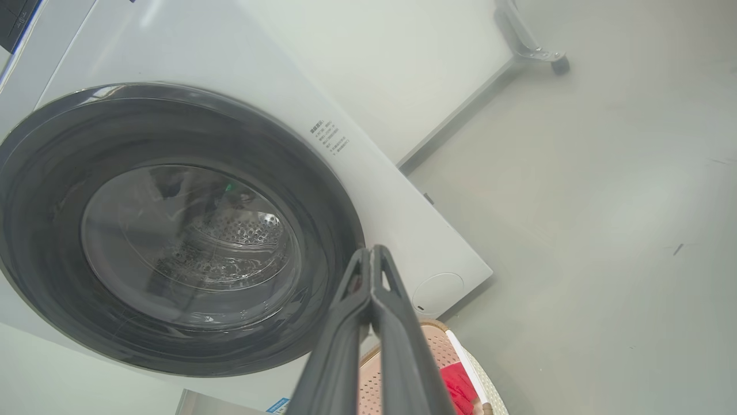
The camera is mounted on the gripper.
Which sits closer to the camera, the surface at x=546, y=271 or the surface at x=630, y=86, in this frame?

surface at x=546, y=271

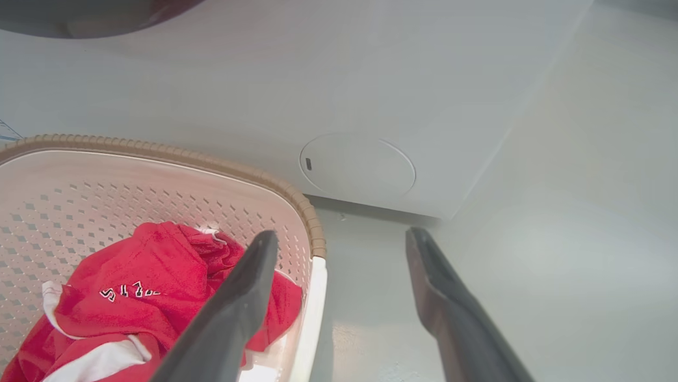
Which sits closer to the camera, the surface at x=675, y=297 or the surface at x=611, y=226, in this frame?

surface at x=675, y=297

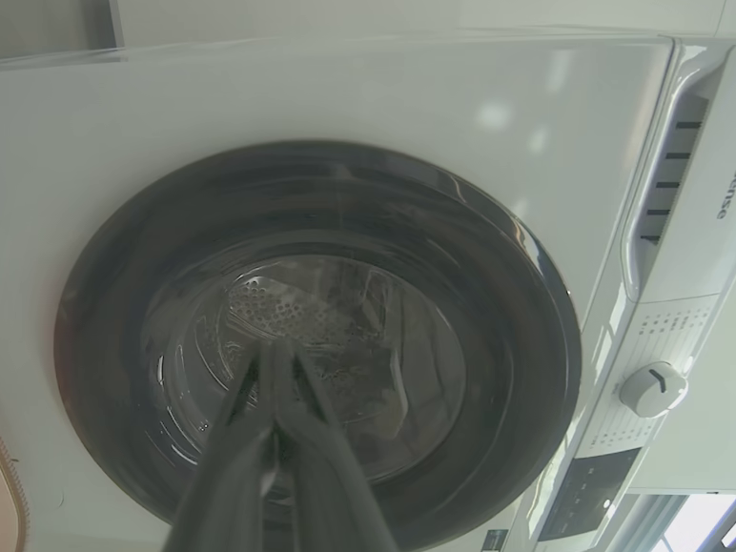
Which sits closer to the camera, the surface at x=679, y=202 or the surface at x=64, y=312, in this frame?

surface at x=64, y=312

